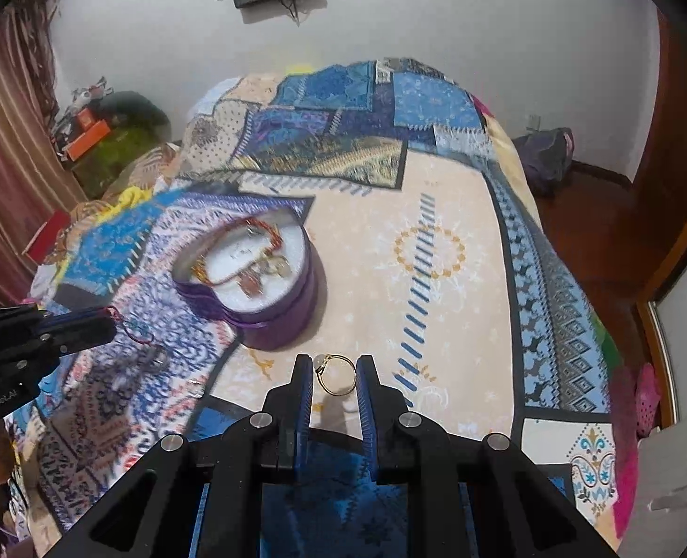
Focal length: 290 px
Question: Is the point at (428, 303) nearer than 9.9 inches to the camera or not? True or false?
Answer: true

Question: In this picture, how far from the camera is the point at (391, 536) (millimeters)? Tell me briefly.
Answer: From where the picture was taken, the point at (391, 536) is about 81 millimeters away.

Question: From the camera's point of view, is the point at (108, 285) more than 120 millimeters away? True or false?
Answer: true

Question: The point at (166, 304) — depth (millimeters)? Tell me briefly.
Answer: Looking through the camera, the point at (166, 304) is about 194 millimeters away.

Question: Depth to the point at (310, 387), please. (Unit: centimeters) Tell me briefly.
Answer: Measured from the camera, the point at (310, 387) is 10.0 centimeters away.

